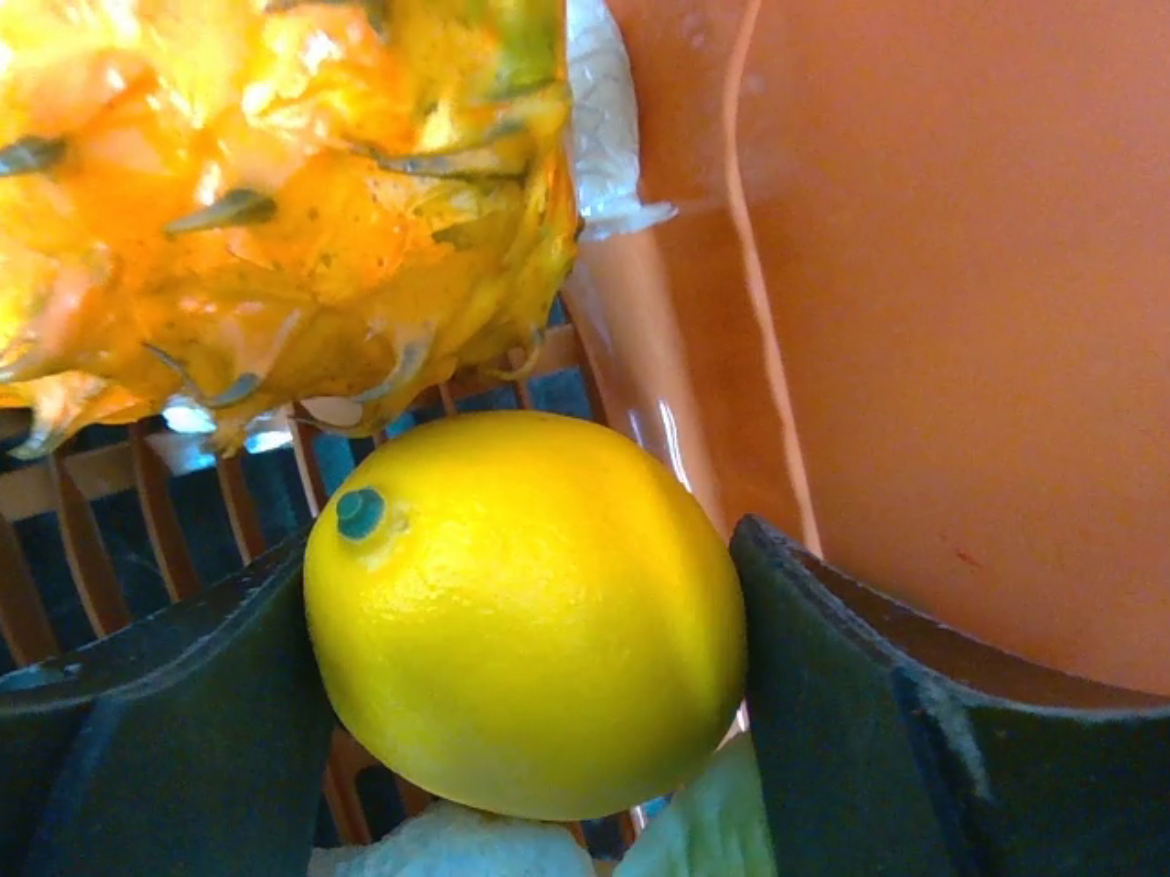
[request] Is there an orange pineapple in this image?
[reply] Yep.
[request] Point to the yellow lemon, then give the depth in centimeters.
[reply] x=520, y=640, 10.0 centimeters
